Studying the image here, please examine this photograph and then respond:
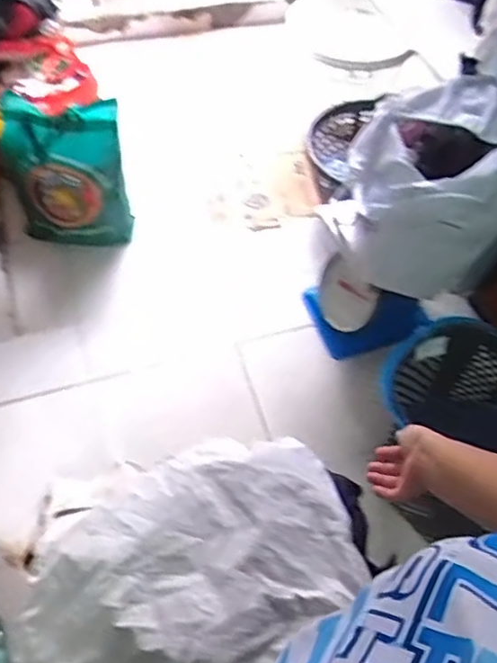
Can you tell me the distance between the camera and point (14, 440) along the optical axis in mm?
1527

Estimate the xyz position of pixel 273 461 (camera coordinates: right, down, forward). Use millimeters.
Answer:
(40, 203, 998)

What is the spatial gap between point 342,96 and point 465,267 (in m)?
1.059

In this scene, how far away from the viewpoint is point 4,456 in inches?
59.46

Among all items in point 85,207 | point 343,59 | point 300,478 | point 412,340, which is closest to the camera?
point 300,478

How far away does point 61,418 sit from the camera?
158.6cm

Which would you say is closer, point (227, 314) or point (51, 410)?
point (51, 410)

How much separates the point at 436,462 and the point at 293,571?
332mm

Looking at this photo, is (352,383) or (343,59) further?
(343,59)

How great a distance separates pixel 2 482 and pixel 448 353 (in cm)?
105.0

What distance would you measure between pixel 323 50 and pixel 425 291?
3.413ft

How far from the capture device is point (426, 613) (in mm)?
313

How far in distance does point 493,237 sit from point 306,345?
548mm

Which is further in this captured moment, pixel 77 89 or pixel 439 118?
pixel 77 89

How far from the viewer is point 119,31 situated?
2.399 meters

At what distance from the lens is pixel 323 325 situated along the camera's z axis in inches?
68.24

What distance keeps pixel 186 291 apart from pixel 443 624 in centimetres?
159.6

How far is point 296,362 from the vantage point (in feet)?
5.396

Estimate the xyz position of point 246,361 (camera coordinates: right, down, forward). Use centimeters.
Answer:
(-0.4, 7.6, 162.5)

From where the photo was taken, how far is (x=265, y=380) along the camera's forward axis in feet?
5.358

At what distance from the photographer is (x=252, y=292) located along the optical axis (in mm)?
1836

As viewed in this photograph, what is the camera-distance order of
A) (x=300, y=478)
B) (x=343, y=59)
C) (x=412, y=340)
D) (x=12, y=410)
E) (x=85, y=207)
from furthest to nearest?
(x=343, y=59)
(x=85, y=207)
(x=12, y=410)
(x=412, y=340)
(x=300, y=478)

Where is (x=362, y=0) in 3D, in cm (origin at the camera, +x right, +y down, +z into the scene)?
(36.9, -107.0, 202.8)
